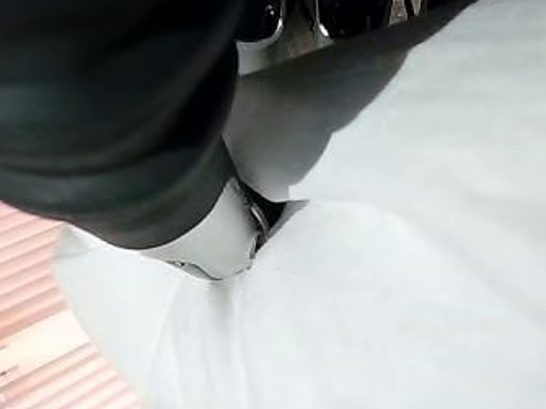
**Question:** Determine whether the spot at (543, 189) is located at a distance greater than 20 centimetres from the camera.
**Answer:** No

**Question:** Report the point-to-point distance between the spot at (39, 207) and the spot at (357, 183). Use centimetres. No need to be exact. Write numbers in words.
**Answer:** Five centimetres

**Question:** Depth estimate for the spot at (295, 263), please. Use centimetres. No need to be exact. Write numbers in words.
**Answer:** Nine centimetres

